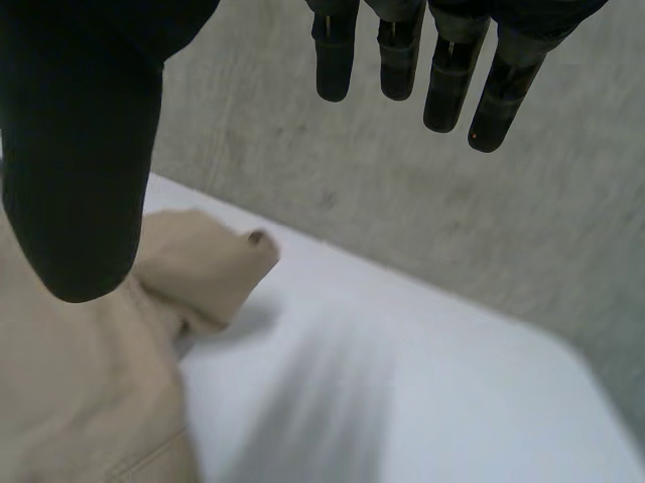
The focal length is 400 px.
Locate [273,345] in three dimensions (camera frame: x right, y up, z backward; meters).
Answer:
(-0.048, -0.113, -0.417)

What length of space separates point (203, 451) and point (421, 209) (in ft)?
1.494

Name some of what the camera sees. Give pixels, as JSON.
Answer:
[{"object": "shorts", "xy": [92, 373]}]

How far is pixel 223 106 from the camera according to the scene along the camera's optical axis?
25.60 inches

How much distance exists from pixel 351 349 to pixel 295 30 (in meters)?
0.461

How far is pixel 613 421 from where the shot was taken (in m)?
0.487

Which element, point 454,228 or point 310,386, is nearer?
point 310,386

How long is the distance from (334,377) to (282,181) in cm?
36.1

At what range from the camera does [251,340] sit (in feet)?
1.354

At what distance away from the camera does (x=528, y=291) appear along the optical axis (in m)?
0.616

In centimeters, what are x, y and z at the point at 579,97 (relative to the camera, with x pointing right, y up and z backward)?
(34.5, 18.7, -51.9)

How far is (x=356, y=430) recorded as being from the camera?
34.7 cm

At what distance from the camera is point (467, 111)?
0.558 m

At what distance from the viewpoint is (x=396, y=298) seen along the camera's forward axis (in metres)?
0.587

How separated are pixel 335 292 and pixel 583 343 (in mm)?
409

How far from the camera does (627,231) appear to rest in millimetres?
554
